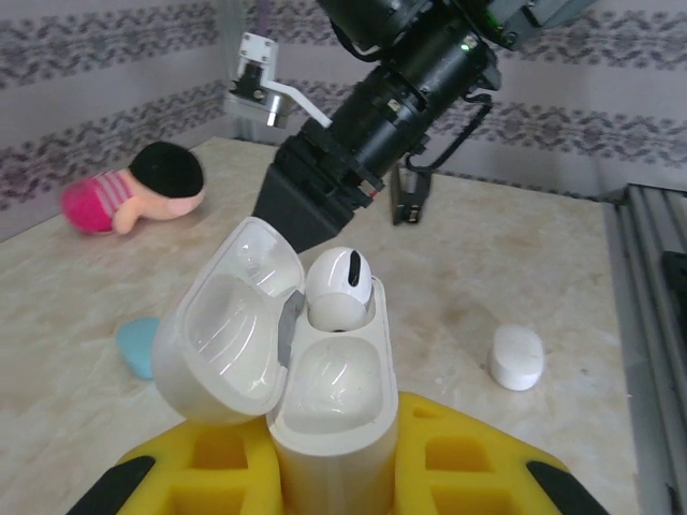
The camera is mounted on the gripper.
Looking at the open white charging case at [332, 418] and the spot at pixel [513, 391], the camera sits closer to the open white charging case at [332, 418].
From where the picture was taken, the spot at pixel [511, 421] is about 322 millimetres away.
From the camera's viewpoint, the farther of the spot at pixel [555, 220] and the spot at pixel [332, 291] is the spot at pixel [555, 220].
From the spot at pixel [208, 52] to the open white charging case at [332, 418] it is 865 millimetres.
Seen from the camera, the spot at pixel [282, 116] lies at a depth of 298 millimetres.
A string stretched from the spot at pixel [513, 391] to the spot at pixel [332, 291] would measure 310 millimetres.
